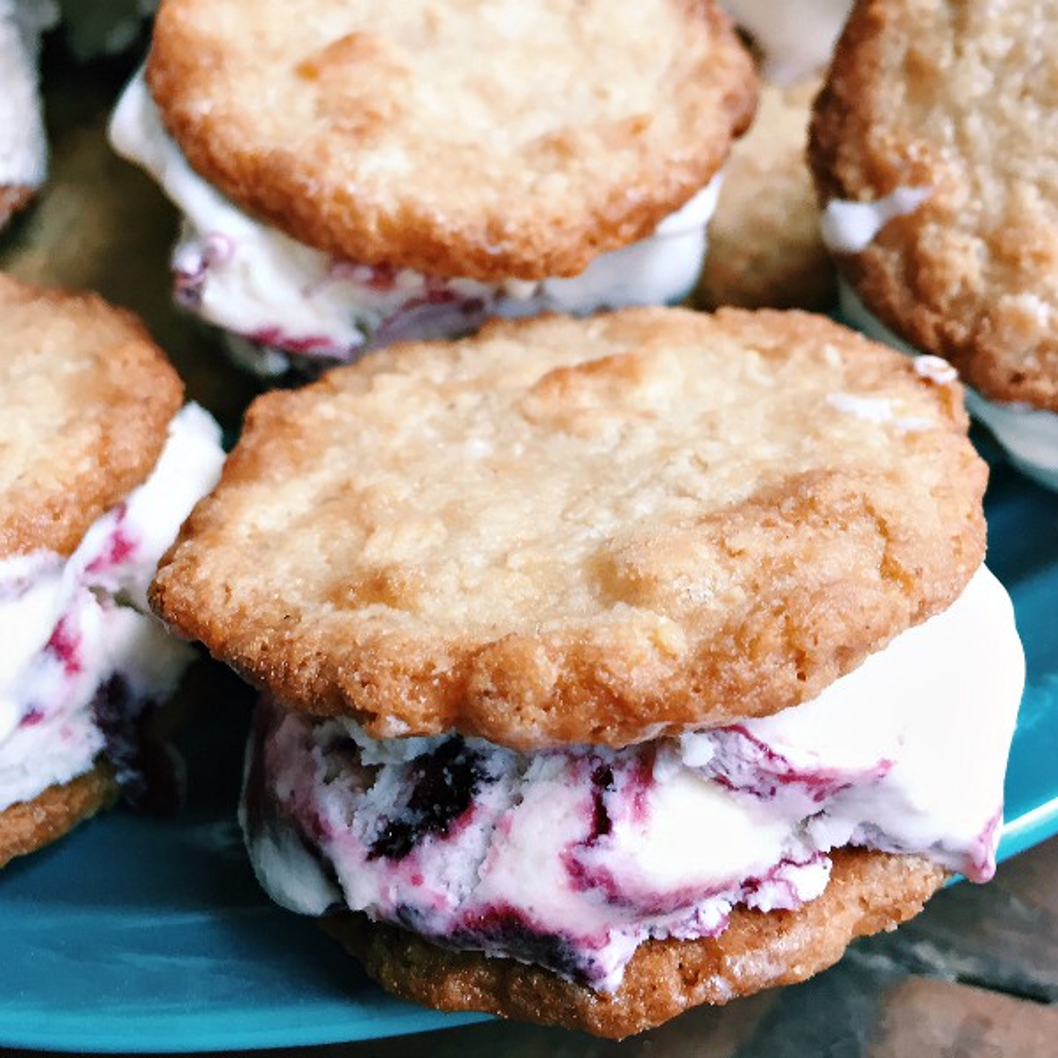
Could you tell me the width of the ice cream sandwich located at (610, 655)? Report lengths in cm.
approximately 7.9 centimeters
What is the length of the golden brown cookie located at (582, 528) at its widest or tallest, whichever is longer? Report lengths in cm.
approximately 7.8 centimeters
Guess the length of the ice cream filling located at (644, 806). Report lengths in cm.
approximately 7.1 centimeters
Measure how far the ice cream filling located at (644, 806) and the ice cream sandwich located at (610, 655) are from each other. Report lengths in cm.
approximately 1.8 centimeters
